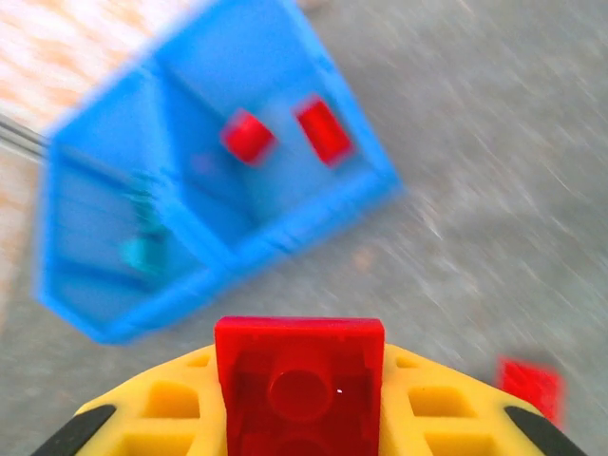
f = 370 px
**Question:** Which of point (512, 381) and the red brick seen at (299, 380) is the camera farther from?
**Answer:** Point (512, 381).

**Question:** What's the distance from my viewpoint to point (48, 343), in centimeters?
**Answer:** Its depth is about 46.1 cm.

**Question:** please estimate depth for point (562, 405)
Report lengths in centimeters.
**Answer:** About 22.2 cm from the camera.

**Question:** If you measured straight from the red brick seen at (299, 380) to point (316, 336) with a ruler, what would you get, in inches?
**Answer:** I'd say 0.3 in.

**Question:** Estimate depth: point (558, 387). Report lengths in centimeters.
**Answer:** It's about 21.1 cm away.

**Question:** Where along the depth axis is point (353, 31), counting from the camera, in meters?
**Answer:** Its depth is about 0.408 m.

